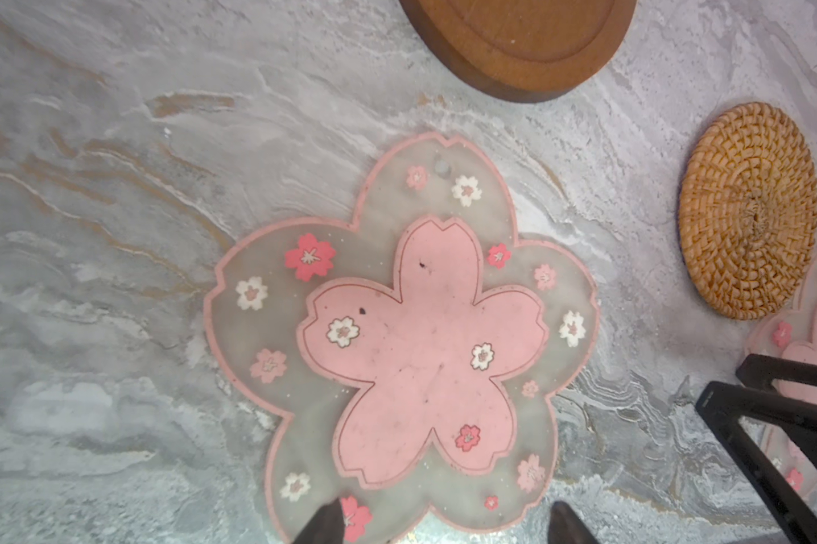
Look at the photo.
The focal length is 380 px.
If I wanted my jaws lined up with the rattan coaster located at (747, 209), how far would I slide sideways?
right by 0.16m
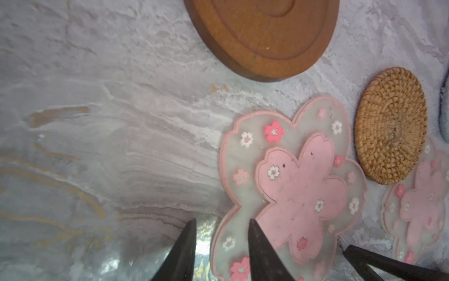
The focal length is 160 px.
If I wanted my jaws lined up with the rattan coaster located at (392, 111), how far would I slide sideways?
right by 0.16m
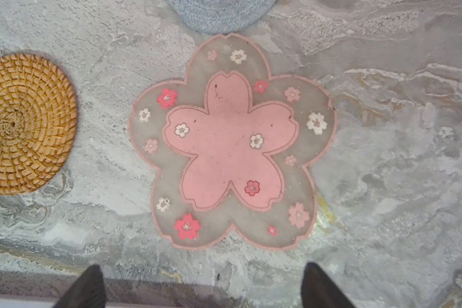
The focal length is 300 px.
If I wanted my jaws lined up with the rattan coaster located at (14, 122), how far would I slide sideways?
left by 0.15m
